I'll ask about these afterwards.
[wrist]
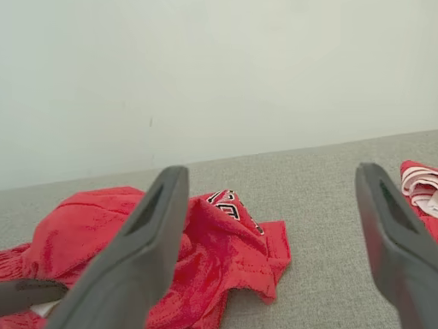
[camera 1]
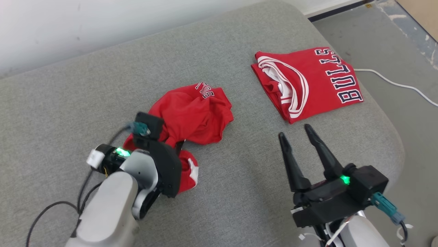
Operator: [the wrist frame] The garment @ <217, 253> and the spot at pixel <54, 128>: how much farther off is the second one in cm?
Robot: Along the optical axis, the spot at pixel <54, 128> lies beyond the garment @ <217, 253> by 42.1 centimeters.
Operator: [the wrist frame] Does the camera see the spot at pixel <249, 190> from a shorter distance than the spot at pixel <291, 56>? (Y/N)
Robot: Y.
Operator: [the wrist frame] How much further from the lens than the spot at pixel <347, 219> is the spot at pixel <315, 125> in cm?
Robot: The extra depth of the spot at pixel <315, 125> over the spot at pixel <347, 219> is 31.8 centimeters.
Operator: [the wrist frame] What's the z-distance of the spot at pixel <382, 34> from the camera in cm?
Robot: The camera sees the spot at pixel <382, 34> at a depth of 58.5 centimeters.
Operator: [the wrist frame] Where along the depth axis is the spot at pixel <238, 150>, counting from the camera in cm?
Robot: The camera is separated from the spot at pixel <238, 150> by 68.3 centimeters.
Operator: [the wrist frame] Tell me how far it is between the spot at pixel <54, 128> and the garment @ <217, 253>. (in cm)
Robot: Between the spot at pixel <54, 128> and the garment @ <217, 253>, the distance is 50.4 centimeters.
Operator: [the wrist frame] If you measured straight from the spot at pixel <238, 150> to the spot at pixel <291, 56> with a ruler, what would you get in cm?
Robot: The segment joining the spot at pixel <238, 150> and the spot at pixel <291, 56> has a length of 17.2 centimeters.
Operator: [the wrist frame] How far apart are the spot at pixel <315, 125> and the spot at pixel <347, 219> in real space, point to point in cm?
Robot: The distance from the spot at pixel <315, 125> to the spot at pixel <347, 219> is 33.9 centimeters.
